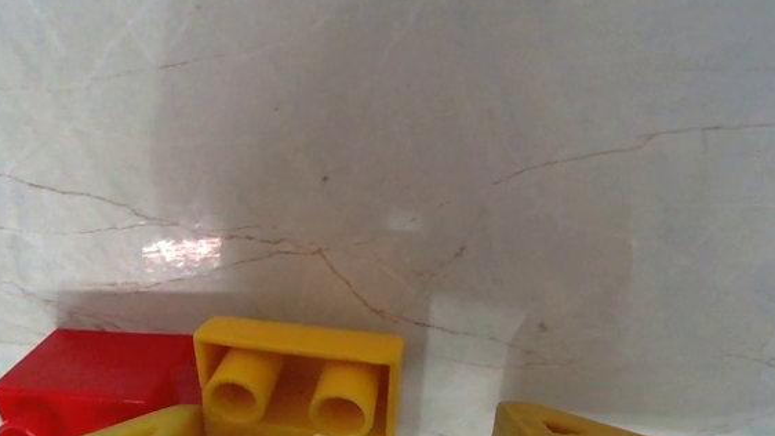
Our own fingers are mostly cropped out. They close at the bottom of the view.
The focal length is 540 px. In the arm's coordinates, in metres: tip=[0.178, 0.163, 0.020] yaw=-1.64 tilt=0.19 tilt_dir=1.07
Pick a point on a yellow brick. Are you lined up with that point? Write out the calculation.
Yellow brick: at (298, 435)
Going straight down, the gripper lands at: (348, 433)
Error right in the picture ≈ -0.006 m
Error up in the picture ≈ 0.007 m
Picture right, in the arm's axes = (cos(yaw), sin(yaw)) = (cos(-1.64), sin(-1.64)) = (-0.069, -0.998)
Picture up, in the arm's axes = (-sin(yaw), cos(yaw)) = (0.998, -0.069)
Move = error right × picture right + error up × picture up = -0.006 × (-0.069, -0.998) + 0.007 × (0.998, -0.069) = (0.007, 0.006) m
Goal = tip + move = (0.178, 0.163) + (0.007, 0.006) = (0.185, 0.169) m
Length of the move = √(0.007² + 0.006²) = 0.009 m
Lined up (within 0.02 m)? 0.009 < 0.02, so yes
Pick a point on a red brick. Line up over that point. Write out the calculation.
Red brick: at (91, 382)
Going straight down, the gripper lands at: (348, 433)
Error right in the picture ≈ -0.045 m
Error up in the picture ≈ 0.008 m
Picture right, in the arm's axes = (cos(yaw), sin(yaw)) = (cos(-1.64), sin(-1.64)) = (-0.069, -0.998)
Picture up, in the arm's axes = (-sin(yaw), cos(yaw)) = (0.998, -0.069)
Move = error right × picture right + error up × picture up = -0.045 × (-0.069, -0.998) + 0.008 × (0.998, -0.069) = (0.011, 0.044) m
Goal = tip + move = (0.178, 0.163) + (0.011, 0.044) = (0.189, 0.207) m
Length of the move = √(0.011² + 0.044²) = 0.045 m
Lined up to begin with (within 0.02 m)? 0.045 ≥ 0.02, so no
